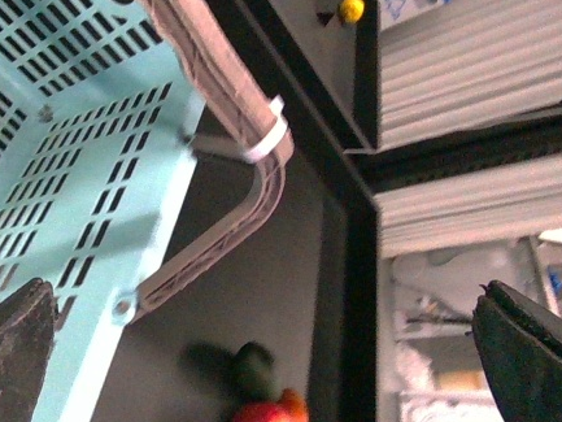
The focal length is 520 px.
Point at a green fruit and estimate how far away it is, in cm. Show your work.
Location: (253, 379)
Endpoints: (247, 343), (258, 399)
Apparent size = sqrt((258 - 247)^2 + (399 - 343)^2) = 57 px
Actual size ≈ 7.0 cm
Distance from the camera = focal length * actual size / apparent size = 520 * 7.0 / 57 = 63.9 cm
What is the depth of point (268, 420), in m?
0.614
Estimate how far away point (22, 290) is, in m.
0.092
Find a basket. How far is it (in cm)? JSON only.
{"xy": [1, 114], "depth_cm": 48.2}
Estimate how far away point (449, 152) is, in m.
1.010
